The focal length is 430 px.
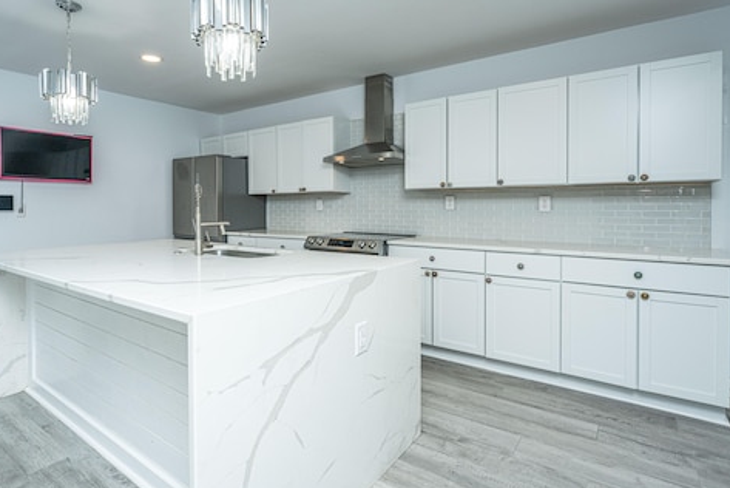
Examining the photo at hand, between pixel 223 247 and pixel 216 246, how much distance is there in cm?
6

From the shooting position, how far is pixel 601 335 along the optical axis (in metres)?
2.76

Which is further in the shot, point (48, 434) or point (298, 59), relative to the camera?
point (298, 59)

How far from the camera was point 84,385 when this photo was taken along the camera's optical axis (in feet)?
7.00

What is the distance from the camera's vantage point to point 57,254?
222 cm

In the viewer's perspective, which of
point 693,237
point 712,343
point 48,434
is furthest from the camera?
point 693,237

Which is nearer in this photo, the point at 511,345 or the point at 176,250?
the point at 176,250

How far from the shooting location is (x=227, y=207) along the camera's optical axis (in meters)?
4.49

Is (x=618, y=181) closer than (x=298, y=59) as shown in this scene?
Yes

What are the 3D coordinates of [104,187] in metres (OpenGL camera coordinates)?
(-2.73, 0.59, -4.20)

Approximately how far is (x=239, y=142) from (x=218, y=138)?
395 millimetres

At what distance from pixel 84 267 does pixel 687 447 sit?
9.68 feet

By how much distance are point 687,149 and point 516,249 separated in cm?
110

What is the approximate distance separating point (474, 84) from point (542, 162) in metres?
0.99

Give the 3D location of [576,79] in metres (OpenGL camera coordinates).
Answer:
(1.38, 1.10, -2.92)

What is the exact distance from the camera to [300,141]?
168 inches

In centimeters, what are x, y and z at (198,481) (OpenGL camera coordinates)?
(-43, -60, -109)

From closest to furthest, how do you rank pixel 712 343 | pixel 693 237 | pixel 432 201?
pixel 712 343 → pixel 693 237 → pixel 432 201

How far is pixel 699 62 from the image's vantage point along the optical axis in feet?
8.55

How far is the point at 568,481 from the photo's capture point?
6.50 feet

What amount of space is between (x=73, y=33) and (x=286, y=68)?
1608mm

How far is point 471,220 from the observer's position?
12.1 ft

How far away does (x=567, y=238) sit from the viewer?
3319mm
